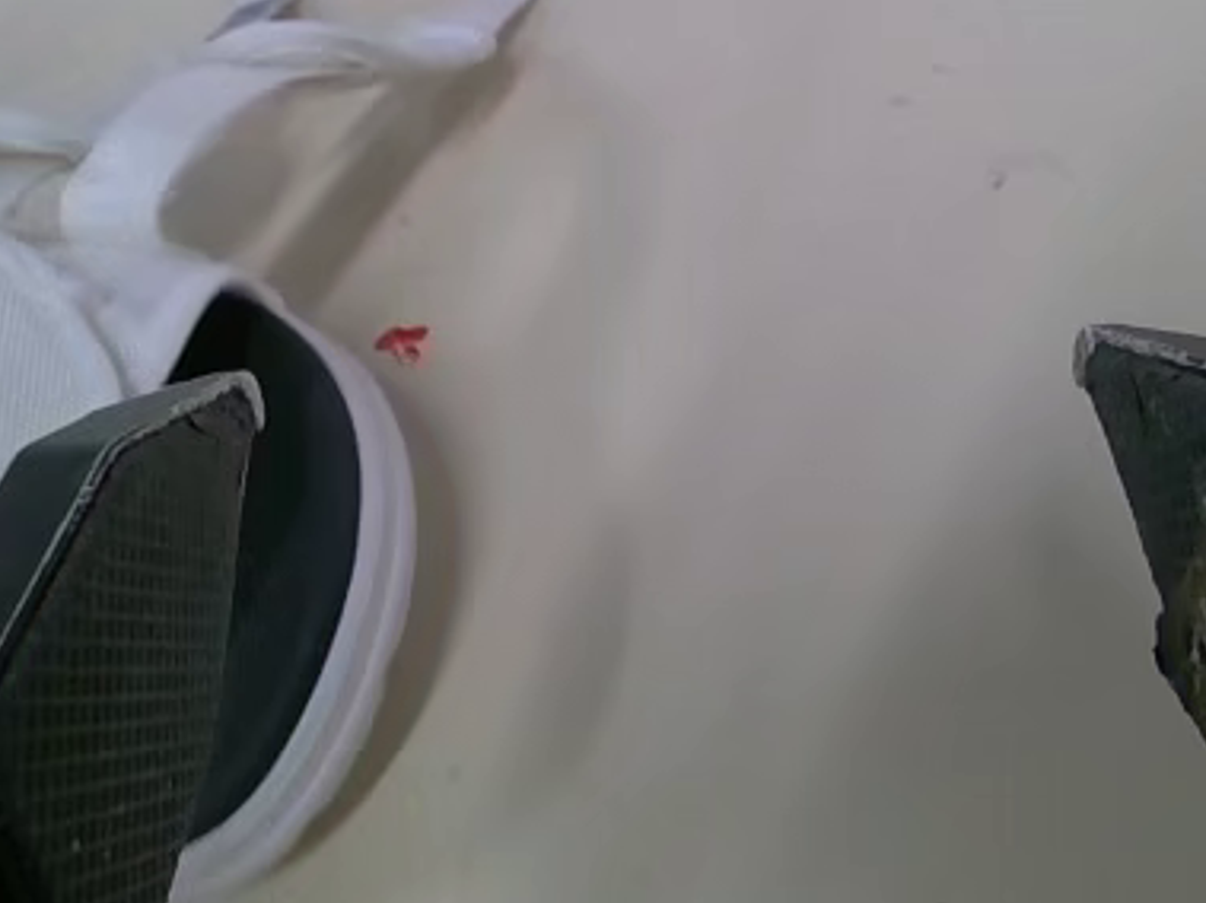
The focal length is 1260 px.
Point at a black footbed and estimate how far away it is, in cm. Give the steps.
Position in the image: (303, 497)
Endpoints: (262, 308), (280, 753)
Size in pixels = √((280 - 262)² + (753 - 308)²) = 445 px
Real size ≈ 7.1 cm
Distance from the camera = focal length · real size / size in pixels = 1260 · 7.1 / 445 = 20.1 cm
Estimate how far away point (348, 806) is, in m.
0.181
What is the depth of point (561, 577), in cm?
19.5
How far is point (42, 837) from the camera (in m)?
0.064
